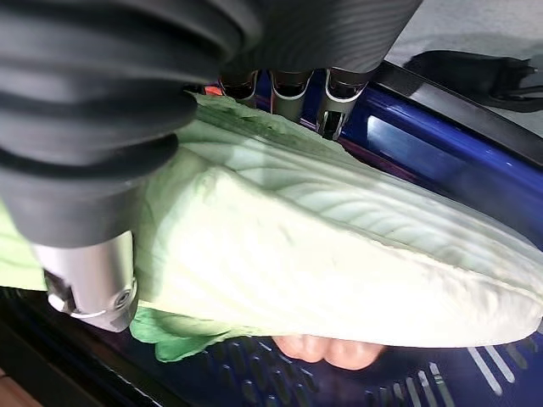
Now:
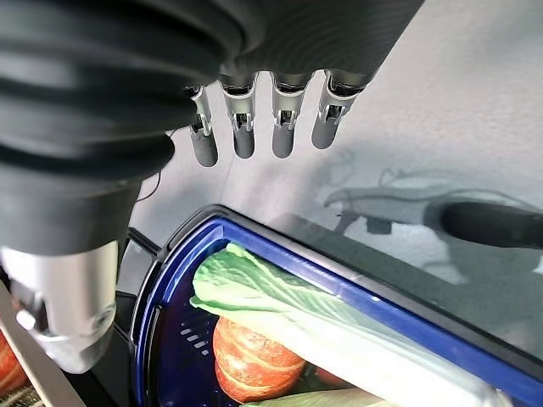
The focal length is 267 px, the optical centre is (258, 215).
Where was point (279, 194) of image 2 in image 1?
hidden
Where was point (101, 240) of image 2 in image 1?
on the gripper
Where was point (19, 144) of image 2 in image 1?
on the gripper
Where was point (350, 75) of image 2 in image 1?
on the gripper
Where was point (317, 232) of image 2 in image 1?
hidden
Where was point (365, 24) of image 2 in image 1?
on the gripper
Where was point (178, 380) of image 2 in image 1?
hidden
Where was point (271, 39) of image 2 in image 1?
on the gripper
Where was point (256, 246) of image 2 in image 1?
hidden
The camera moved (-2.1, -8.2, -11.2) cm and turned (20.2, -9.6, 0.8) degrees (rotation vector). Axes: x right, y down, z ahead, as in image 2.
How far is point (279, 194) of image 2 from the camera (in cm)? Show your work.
In image 1: hidden, so can't triangulate
Estimated depth ≈ 69.3 cm
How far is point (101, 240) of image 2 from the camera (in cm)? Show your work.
In image 1: it moves with the camera, so can't triangulate
Estimated depth ≈ 5.7 cm
